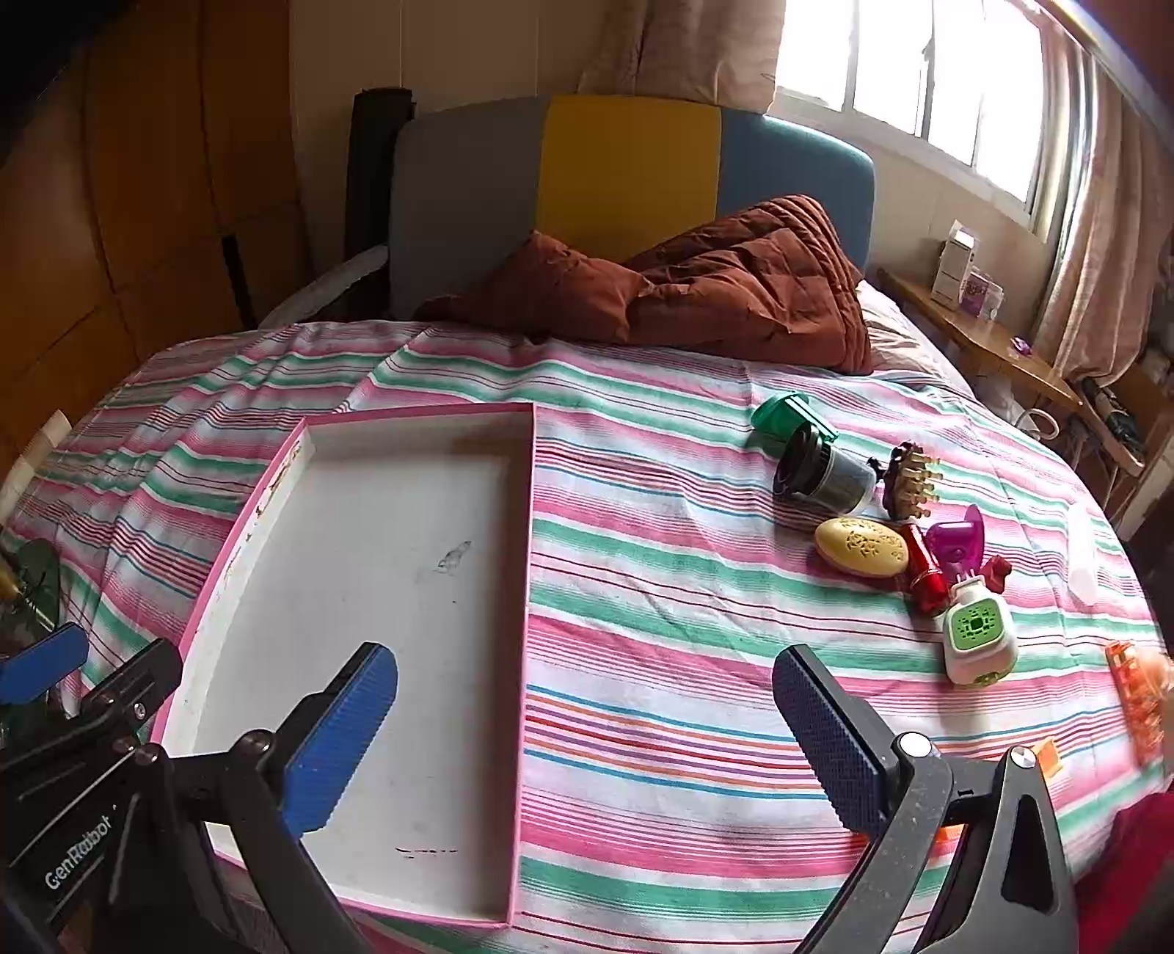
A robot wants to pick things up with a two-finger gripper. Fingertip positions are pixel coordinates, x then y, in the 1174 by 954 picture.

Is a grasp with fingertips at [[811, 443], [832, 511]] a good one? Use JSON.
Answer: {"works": true}

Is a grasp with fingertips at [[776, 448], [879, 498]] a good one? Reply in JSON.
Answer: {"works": true}

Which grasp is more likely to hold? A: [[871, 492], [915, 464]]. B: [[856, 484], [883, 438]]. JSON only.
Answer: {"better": "A", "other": "slips"}

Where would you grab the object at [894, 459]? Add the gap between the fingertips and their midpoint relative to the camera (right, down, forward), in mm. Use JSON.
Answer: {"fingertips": [[872, 462], [935, 511]], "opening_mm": 67, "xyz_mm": [250, -21, 288]}

